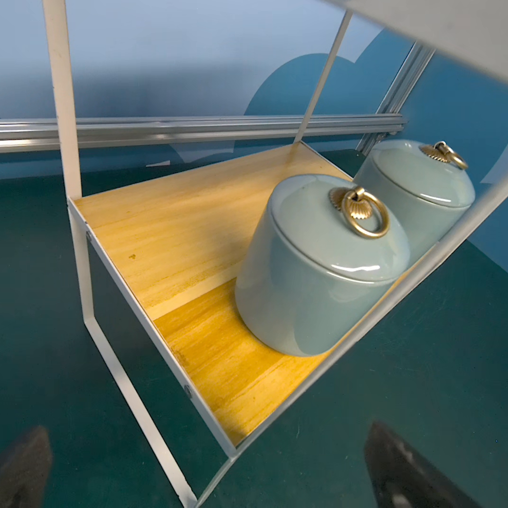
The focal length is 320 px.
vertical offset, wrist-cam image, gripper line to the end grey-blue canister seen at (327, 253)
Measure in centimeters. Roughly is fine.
up 2

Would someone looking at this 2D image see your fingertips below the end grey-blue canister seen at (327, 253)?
yes

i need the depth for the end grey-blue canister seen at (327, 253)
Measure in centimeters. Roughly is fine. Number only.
14

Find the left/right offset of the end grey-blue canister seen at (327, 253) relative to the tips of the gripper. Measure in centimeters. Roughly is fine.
right 5

